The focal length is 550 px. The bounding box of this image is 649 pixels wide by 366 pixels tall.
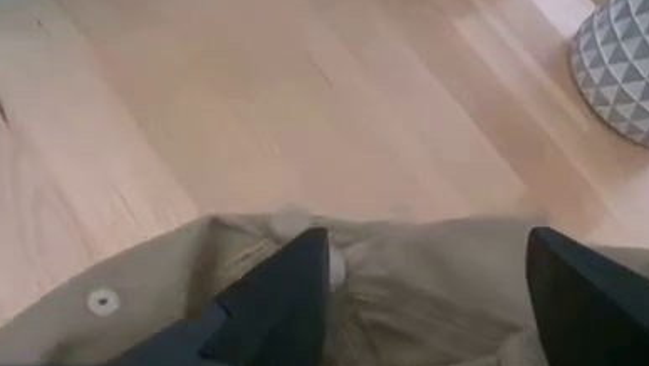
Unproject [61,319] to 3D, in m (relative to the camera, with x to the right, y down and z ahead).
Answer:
(-0.075, 0.039, 0.169)

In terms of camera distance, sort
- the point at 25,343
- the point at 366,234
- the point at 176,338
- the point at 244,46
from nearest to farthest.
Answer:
the point at 176,338
the point at 25,343
the point at 366,234
the point at 244,46

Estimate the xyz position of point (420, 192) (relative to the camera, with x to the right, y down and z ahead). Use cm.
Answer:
(6.0, 0.6, 33.4)

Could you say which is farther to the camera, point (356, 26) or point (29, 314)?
point (356, 26)

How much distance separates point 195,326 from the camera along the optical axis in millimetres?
68

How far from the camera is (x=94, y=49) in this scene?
0.32 metres

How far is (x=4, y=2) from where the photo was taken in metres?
0.32

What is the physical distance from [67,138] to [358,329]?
19.7 cm

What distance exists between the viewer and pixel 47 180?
284 mm

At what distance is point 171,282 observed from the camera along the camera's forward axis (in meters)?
0.18

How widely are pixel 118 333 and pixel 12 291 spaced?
0.12m

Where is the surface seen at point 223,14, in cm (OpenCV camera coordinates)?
(-6.3, -10.8, 35.4)

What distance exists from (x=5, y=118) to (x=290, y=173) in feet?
0.48

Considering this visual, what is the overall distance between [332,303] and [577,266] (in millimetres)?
103

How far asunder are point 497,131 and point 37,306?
0.969 feet

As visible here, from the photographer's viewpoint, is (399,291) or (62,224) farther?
(62,224)

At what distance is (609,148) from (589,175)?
1.43 inches

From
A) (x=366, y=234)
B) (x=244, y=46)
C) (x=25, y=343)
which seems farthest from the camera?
(x=244, y=46)

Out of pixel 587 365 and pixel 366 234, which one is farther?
pixel 366 234

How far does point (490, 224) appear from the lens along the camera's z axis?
0.18 metres

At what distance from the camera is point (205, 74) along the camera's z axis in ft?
1.09

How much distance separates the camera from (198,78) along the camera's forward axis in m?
0.33

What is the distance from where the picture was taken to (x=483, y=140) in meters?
0.36
